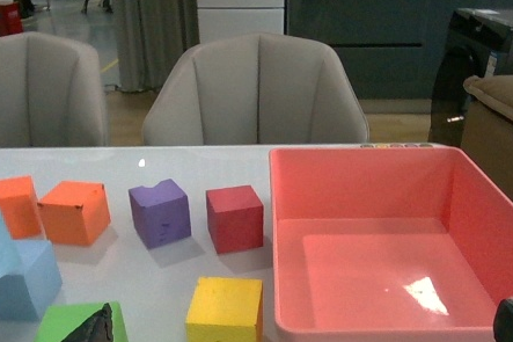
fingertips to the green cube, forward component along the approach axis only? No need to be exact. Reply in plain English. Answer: Around 21 cm to go.
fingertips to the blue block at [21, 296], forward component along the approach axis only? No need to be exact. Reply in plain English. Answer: Around 27 cm to go.
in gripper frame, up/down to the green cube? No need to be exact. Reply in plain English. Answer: Jog 20 cm down.
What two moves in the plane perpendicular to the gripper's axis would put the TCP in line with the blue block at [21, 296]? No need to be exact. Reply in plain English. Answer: Shift 23 cm to the left and 23 cm down.
